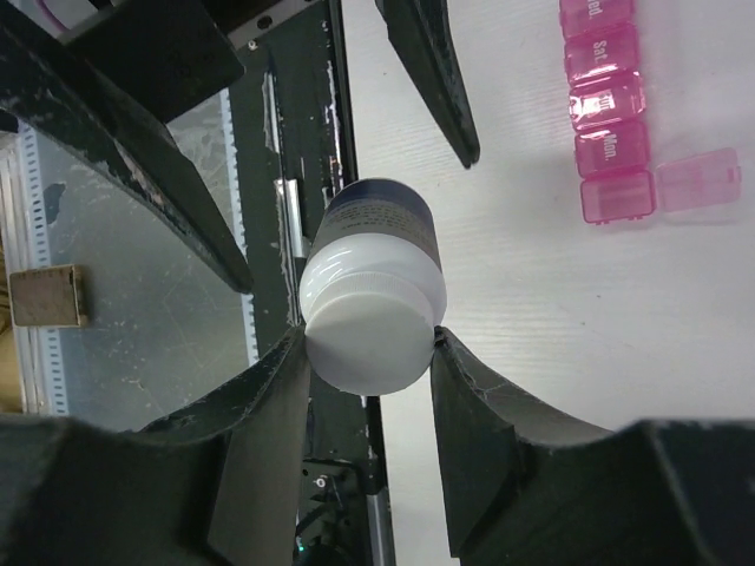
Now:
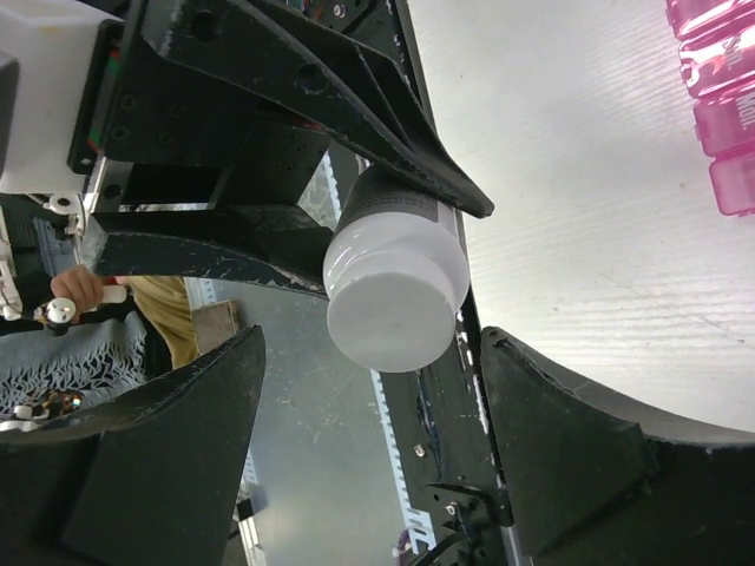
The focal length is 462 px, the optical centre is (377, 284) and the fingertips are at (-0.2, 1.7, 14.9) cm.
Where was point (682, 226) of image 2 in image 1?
[552, 230]
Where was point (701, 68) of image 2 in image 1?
[583, 110]
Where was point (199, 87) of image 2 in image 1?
out of view
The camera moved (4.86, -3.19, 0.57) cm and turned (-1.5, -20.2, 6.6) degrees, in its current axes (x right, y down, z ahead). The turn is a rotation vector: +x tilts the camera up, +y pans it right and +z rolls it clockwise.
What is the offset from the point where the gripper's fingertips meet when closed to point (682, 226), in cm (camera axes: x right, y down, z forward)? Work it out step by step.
In image 1: (552, 230)
Lens distortion: small
Corrected for the turn = (552, 230) rotated by (1.5, 20.2, -6.6) degrees = (768, 168)
Parallax in x = 768 - 682 = 86 px
Pixels from centre = 768 - 377 = 391 px
Depth = (focal length * move right - pixels from centre * move ahead) / parallax = (462 * 4.86 - 391 * 0.57) / 86 = (2245.32 - 222.87) / 86 = 2022.45 / 86 = 23.5 cm
Right of the camera: about 15.7 cm
Down from the camera: about -3.0 cm
From the fingertips = (right, down, depth) - fingertips = (15.7, -3.0, 23.5) - (-0.2, 1.7, 14.9) = (15.9, -4.7, 8.6) cm
Would closing now pinch that exact spot? no
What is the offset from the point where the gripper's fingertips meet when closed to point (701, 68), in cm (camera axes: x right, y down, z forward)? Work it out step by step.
In image 1: (583, 110)
Lens distortion: small
Corrected for the turn = (583, 110) rotated by (1.5, 20.2, -6.6) degrees = (799, 8)
Parallax in x = 799 - 701 = 98 px
Pixels from centre = 799 - 377 = 422 px
Depth = (focal length * move right - pixels from centre * move ahead) / parallax = (462 * 4.86 - 422 * 0.57) / 98 = (2245.32 - 240.54) / 98 = 2004.78 / 98 = 20.5 cm
Right of the camera: about 14.6 cm
Down from the camera: about -9.7 cm
From the fingertips = (right, down, depth) - fingertips = (14.6, -9.7, 20.5) - (-0.2, 1.7, 14.9) = (14.8, -11.4, 5.6) cm
Would closing now pinch that exact spot? no
